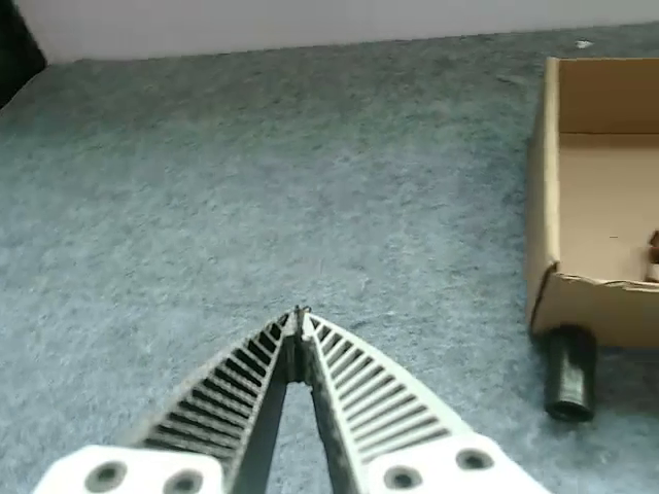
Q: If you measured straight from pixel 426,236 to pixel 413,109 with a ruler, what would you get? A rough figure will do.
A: 13 cm
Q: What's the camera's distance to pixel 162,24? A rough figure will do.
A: 46 cm
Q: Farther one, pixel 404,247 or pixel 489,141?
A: Pixel 489,141
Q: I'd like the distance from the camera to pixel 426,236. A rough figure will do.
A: 26 cm
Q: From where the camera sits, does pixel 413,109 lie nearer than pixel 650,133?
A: No
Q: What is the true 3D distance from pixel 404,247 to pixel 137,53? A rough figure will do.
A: 40 cm
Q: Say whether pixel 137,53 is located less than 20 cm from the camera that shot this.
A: No
